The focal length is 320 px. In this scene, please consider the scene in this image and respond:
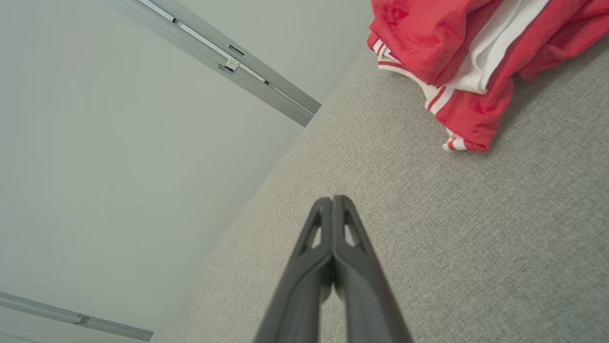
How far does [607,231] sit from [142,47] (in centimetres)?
79.3

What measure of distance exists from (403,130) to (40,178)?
3.029 ft

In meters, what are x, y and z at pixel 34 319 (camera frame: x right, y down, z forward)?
(-0.882, 0.482, 1.045)

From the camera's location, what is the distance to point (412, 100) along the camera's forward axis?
274mm

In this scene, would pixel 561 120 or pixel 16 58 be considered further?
pixel 16 58

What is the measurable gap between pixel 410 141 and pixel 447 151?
39mm

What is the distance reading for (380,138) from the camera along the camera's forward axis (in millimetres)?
287

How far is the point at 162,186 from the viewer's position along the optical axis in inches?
34.48

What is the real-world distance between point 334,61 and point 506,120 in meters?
0.619

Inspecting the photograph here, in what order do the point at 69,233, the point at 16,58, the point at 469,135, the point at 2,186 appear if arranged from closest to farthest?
1. the point at 469,135
2. the point at 16,58
3. the point at 2,186
4. the point at 69,233

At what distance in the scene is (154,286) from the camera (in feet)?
3.465

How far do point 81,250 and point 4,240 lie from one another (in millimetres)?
194

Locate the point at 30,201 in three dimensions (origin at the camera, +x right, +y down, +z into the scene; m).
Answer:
(-0.708, 0.077, 0.843)

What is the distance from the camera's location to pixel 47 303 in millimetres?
1033

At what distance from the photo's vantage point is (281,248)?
0.342 meters

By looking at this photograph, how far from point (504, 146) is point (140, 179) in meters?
0.866

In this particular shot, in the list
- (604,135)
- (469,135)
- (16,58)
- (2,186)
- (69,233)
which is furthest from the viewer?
(69,233)

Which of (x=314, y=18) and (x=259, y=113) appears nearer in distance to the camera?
(x=314, y=18)

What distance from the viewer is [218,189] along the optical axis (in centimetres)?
89.9

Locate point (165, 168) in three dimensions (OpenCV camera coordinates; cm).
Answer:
(-35.9, -0.6, 85.1)

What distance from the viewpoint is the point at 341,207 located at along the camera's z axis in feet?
0.320

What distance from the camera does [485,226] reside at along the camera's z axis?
172 mm

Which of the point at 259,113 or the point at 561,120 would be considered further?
the point at 259,113
